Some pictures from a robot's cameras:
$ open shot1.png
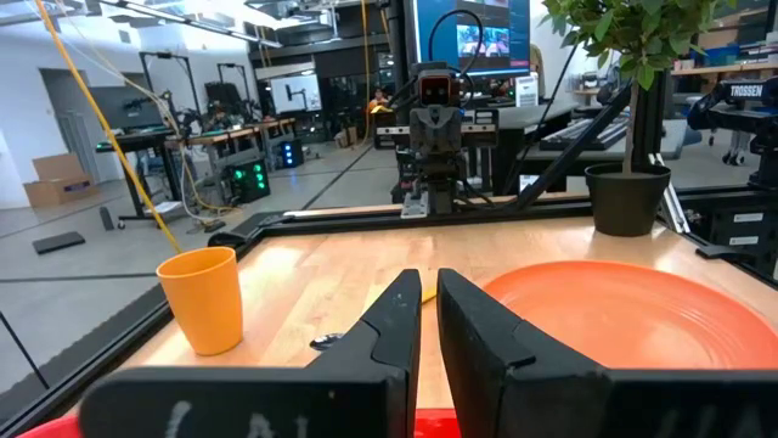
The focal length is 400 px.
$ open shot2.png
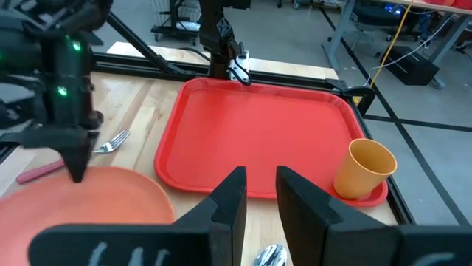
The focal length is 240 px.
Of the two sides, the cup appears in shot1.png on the left.
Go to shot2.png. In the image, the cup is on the right.
